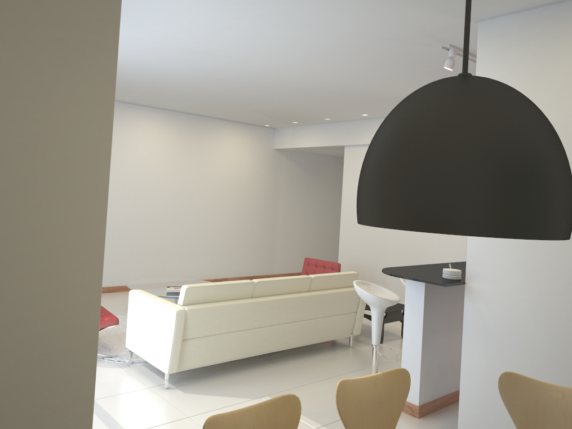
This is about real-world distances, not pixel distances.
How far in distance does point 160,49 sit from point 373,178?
14.0 ft

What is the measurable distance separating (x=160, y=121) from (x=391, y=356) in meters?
5.56

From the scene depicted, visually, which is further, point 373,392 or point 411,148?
point 373,392

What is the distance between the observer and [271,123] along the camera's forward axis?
9801mm

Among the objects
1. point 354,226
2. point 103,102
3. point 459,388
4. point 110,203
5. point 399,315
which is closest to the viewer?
point 103,102

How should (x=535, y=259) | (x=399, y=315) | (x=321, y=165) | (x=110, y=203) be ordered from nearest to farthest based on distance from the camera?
(x=535, y=259), (x=399, y=315), (x=110, y=203), (x=321, y=165)

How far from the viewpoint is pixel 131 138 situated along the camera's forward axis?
8.42 m

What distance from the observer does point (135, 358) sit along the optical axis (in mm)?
5261

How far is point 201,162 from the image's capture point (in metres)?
9.35

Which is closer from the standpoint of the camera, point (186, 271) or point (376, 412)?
point (376, 412)

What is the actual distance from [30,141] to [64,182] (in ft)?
0.73

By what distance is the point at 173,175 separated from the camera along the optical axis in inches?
354

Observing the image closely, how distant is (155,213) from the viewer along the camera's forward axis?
8.82 metres

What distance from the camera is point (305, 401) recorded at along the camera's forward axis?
4.46 metres

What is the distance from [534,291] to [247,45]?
323cm

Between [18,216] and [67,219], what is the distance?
0.20 metres

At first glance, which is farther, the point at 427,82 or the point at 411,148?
the point at 427,82

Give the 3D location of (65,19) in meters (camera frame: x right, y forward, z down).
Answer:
(-0.98, 2.16, -0.86)

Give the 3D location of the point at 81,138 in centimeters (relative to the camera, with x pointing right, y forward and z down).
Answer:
(-93, 224, -34)

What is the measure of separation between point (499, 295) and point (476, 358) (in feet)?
1.68

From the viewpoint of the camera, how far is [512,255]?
3.52m

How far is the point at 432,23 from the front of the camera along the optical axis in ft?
12.6

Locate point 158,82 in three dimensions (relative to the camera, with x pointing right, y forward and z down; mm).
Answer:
(-1718, 6601, -1770)
